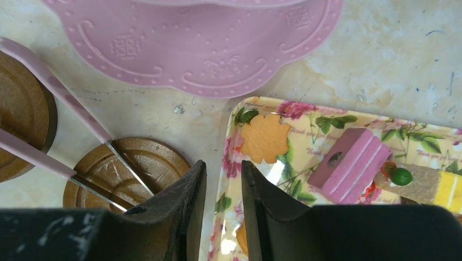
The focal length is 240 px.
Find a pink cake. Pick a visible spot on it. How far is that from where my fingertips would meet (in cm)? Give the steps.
Where the fingertips would meet: at (224, 164), depth ≈ 14.9 cm
Pink cake: at (342, 176), depth ≈ 19.5 cm
Ahead = object depth - fingertip depth = 19.5 - 14.9 = 4.6 cm
Right of the fingertips ≈ 9.6 cm
Down from the fingertips ≈ 1.7 cm
Distance = √(ahead² + right² + down²) = √(4.6² + 9.6² + 1.7²) = 10.8 cm
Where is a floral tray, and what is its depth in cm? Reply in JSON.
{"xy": [422, 143], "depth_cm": 23.2}
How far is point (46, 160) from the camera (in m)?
0.17
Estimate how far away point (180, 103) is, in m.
0.20
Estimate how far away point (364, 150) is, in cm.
19.6
